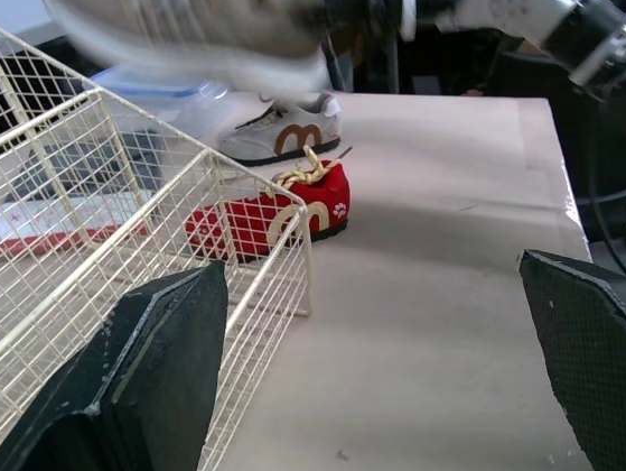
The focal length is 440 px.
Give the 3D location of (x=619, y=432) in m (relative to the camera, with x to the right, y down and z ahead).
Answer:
(0.046, 0.030, 0.064)

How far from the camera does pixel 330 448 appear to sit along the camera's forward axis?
0.269m

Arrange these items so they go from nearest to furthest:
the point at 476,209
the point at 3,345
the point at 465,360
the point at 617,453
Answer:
the point at 617,453 < the point at 3,345 < the point at 465,360 < the point at 476,209

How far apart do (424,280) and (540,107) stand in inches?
16.00

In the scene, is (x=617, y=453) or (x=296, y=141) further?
(x=296, y=141)

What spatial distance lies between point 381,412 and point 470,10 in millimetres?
298

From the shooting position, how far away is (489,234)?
414 mm

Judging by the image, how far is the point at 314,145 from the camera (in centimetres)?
58.9

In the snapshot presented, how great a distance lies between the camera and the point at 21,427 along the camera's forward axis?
0.058 meters

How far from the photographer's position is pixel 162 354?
65mm

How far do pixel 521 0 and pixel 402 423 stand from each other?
0.307 meters

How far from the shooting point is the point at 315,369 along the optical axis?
12.47 inches

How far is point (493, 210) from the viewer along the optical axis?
443 mm

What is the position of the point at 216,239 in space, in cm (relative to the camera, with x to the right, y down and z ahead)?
(-8.3, 0.3, 39.0)

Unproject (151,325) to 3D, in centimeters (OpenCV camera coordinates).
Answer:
(-2.4, 1.4, 6.7)

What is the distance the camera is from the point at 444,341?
1.053ft

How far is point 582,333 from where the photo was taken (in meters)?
0.074

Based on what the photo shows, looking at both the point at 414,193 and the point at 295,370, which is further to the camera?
the point at 414,193

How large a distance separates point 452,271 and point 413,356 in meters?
0.097

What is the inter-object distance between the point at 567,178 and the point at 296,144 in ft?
1.066

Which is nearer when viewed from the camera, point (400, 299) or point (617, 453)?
point (617, 453)

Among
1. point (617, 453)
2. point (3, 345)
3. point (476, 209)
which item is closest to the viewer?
point (617, 453)
